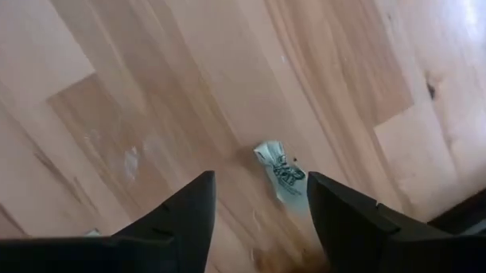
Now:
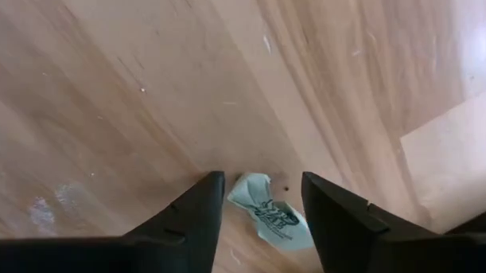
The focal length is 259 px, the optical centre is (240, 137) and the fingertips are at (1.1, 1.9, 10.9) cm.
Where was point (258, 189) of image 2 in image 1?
[275, 150]
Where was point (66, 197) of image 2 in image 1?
[149, 149]
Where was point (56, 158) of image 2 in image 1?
[152, 120]
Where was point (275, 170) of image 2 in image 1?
[287, 142]
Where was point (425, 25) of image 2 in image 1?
[375, 50]
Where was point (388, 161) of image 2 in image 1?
[368, 147]
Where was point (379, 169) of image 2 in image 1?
[361, 151]
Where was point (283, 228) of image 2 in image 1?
[294, 184]
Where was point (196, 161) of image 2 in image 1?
[237, 133]
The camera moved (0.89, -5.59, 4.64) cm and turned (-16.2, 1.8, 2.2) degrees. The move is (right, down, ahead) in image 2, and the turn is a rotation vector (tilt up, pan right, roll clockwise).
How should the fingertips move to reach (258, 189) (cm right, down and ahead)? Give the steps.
Match in image 1: (275, 150)
Lens distortion: small
With the camera's turn undone = (275, 150) rotated by (16.2, -1.8, -2.2) degrees = (267, 75)
Shift in y = 75 - 189 = -114 px
Pixels from centre = 75 - 137 = -62 px
Depth = (focal length * move down - pixels from centre * move ahead) / shift = (259 * (-5.59) - (-62) * 4.64) / (-114) = (-1447.81 - (-287.68)) / (-114) = -1160.13 / (-114) = 10.2 cm
Right of the camera = (x - centre x) * depth / focal length = (258 - 240) * 10.2 / 259 = 0.7 cm
Down from the camera = (y - centre y) * depth / focal length = (189 - 137) * 10.2 / 259 = 2.0 cm
From the fingertips = (right, down, depth) - fingertips = (0.7, 2.0, 10.2) - (1.1, 1.9, 10.9) = (-0.4, 0.1, -0.7) cm
Would the fingertips close on that exact spot? yes
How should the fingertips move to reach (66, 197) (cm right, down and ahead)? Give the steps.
Match in image 1: (149, 149)
Lens distortion: small
With the camera's turn undone = (149, 149) rotated by (16.2, -1.8, -2.2) degrees = (136, 78)
Shift in y = 78 - 197 = -119 px
Pixels from centre = 78 - 137 = -59 px
Depth = (focal length * move down - pixels from centre * move ahead) / shift = (259 * (-5.59) - (-59) * 4.64) / (-119) = (-1447.81 - (-273.76)) / (-119) = -1174.05 / (-119) = 9.9 cm
Right of the camera = (x - centre x) * depth / focal length = (66 - 240) * 9.9 / 259 = -6.7 cm
Down from the camera = (y - centre y) * depth / focal length = (197 - 137) * 9.9 / 259 = 2.3 cm
From the fingertips = (right, down, depth) - fingertips = (-6.7, 2.3, 9.9) - (1.1, 1.9, 10.9) = (-7.8, 0.4, -1.0) cm
Would the fingertips close on that exact spot? no
